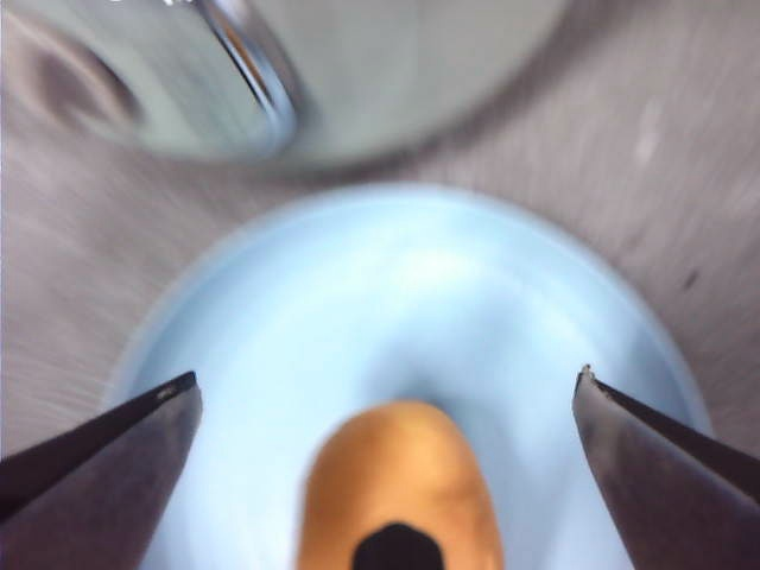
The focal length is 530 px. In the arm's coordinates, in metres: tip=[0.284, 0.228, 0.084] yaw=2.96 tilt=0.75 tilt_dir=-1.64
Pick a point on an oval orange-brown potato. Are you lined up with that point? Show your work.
Oval orange-brown potato: at (397, 463)
Where the gripper would land, going straight down: (395, 399)
Offset right in the image ≈ 0.001 m
Offset up in the image ≈ -0.018 m
Image right, in the arm's axes = (cos(yaw), sin(yaw)) = (cos(2.96), sin(2.96)) = (-0.984, 0.181)
Image up, in the arm's axes = (-sin(yaw), cos(yaw)) = (-0.181, -0.984)
Move = offset right × image right + offset up × image up = 0.001 × (-0.984, 0.181) + (-0.018) × (-0.181, -0.984) = (0.002, 0.018) m
New position = tip + move = (0.284, 0.228) + (0.002, 0.018) = (0.286, 0.246) m
Distance to move = √(0.002² + 0.018²) = 0.018 m
Lined up (within 0.02 m)? 0.018 < 0.02, so yes
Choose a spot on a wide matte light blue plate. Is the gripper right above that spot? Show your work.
Wide matte light blue plate: at (368, 296)
Where the gripper would land, going straight down: (395, 399)
Offset right in the image ≈ -0.015 m
Offset up in the image ≈ 0.046 m
Image right, in the arm's axes = (cos(yaw), sin(yaw)) = (cos(2.96), sin(2.96)) = (-0.984, 0.181)
Image up, in the arm's axes = (-sin(yaw), cos(yaw)) = (-0.181, -0.984)
Move = offset right × image right + offset up × image up = -0.015 × (-0.984, 0.181) + 0.046 × (-0.181, -0.984) = (0.006, -0.048) m
New position = tip + move = (0.284, 0.228) + (0.006, -0.048) = (0.290, 0.180) m
Distance to move = √(0.006² + (-0.048)²) = 0.048 m
Lined up (within 0.02 m)? 0.048 ≥ 0.02, so no
